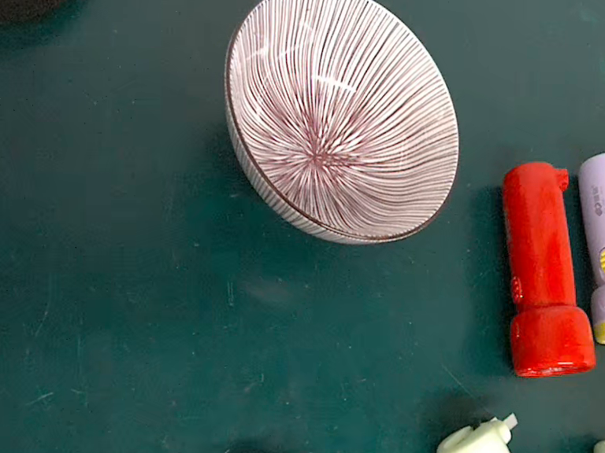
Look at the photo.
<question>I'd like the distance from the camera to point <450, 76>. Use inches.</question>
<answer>13.7 in.</answer>
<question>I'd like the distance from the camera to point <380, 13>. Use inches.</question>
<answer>10.3 in.</answer>
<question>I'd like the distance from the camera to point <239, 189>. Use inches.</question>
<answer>10.6 in.</answer>
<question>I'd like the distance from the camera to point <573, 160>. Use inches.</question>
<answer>14.7 in.</answer>
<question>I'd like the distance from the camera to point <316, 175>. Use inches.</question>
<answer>10.8 in.</answer>
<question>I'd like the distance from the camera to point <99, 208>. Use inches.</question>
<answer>9.6 in.</answer>
